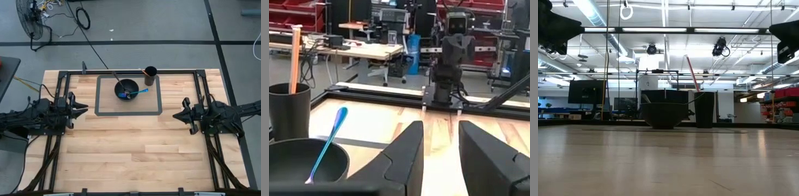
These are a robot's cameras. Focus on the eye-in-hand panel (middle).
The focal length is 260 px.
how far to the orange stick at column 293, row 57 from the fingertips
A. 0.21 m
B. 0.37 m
B
